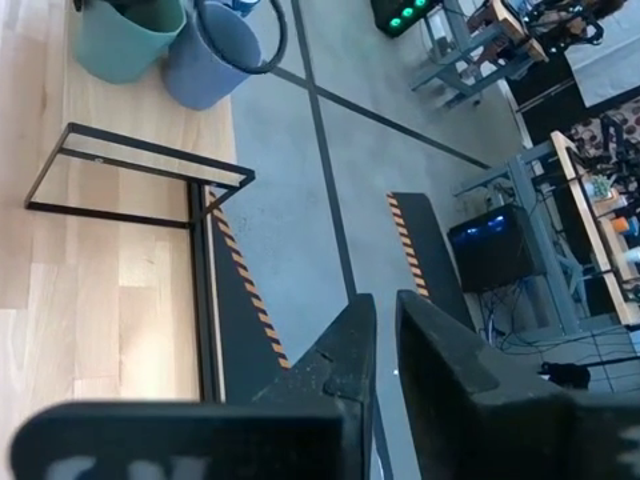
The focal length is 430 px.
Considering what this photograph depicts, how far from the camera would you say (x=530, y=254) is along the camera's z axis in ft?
8.502

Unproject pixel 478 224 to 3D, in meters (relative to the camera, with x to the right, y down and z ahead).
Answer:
(1.050, -0.103, 2.829)

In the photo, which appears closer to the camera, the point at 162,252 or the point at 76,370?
the point at 76,370

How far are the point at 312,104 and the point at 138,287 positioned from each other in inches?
80.26

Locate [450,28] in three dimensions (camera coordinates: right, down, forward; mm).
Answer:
(966, -1567, 3147)

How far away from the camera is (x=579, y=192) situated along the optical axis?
2.539 meters

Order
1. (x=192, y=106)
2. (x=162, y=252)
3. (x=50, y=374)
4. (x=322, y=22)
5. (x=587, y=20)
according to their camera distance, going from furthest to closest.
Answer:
1. (x=587, y=20)
2. (x=322, y=22)
3. (x=162, y=252)
4. (x=192, y=106)
5. (x=50, y=374)

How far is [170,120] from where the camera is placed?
513mm

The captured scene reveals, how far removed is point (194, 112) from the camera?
54.2 centimetres

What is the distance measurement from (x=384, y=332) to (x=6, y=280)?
187.5 centimetres

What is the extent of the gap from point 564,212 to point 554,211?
0.216 feet

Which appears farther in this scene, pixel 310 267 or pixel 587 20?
pixel 587 20

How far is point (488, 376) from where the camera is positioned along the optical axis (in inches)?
2.42

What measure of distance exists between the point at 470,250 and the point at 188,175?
2.628 metres

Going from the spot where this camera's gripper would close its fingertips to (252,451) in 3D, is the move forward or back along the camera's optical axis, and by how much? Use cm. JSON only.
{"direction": "back", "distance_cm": 7.4}

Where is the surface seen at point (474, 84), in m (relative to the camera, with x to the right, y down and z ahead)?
(1.316, -1.326, 3.623)

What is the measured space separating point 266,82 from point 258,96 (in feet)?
0.439

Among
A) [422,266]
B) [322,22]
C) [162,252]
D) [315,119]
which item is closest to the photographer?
[162,252]

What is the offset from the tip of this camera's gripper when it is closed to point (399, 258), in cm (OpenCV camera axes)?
(44.4, 8.5, 236.9)

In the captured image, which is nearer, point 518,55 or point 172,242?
point 172,242

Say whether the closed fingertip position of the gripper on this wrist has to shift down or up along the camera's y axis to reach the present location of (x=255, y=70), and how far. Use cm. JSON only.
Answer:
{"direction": "up", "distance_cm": 21.4}

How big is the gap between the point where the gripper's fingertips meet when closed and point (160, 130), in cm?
46.0

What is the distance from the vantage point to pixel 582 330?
2.562 meters

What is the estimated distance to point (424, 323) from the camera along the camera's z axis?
0.268 ft

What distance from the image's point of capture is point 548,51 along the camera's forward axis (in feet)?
11.142

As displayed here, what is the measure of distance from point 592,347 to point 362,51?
112.04 inches

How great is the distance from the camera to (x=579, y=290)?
9.197 feet
